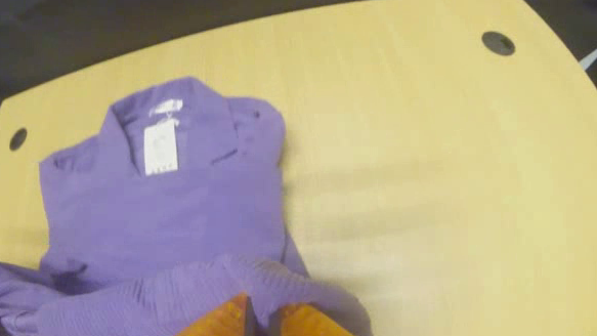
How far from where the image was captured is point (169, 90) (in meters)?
0.452

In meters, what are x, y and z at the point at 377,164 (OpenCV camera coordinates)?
(0.092, -0.004, 0.373)

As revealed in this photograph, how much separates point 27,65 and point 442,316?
35.55 inches

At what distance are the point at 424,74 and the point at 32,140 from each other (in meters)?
0.717

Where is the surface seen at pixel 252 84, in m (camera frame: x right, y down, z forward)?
(-0.066, -0.138, 0.462)

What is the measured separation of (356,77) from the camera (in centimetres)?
43.8

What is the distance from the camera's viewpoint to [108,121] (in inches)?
16.58

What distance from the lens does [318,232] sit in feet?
1.138

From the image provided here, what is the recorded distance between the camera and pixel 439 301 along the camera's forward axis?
0.947 ft

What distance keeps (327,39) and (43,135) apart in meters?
0.566

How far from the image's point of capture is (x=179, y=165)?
1.315 feet

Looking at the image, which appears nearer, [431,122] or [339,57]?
[431,122]

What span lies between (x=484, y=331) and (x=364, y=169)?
0.825 feet

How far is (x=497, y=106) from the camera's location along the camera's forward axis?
1.254 ft

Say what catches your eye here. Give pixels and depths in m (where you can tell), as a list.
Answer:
- garment (168, 210): 0.361 m
- table (470, 200): 0.334 m
- ribbed hem (173, 302)

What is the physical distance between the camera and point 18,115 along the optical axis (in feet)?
1.802

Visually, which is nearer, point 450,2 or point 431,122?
point 431,122

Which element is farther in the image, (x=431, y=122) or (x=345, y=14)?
(x=345, y=14)
